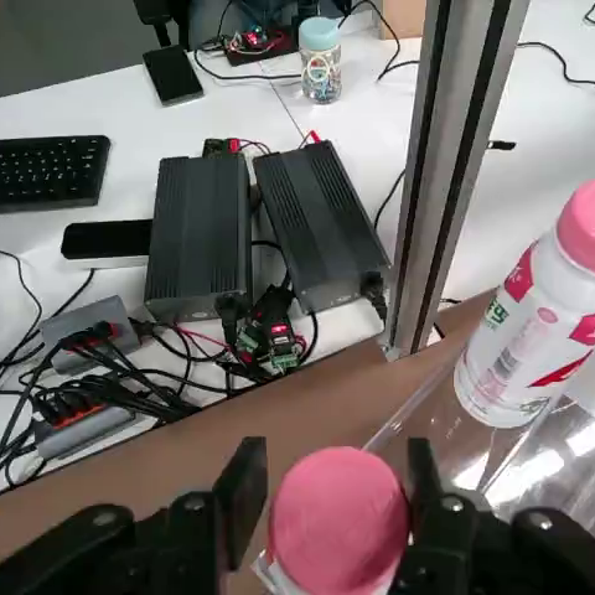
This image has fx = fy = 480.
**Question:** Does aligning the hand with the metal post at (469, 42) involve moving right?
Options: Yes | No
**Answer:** Yes

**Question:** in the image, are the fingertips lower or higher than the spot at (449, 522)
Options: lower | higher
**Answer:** higher

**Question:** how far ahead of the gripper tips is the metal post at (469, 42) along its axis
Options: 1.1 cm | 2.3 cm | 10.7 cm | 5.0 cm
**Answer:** 10.7 cm

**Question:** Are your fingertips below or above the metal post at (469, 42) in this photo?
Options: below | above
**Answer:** below

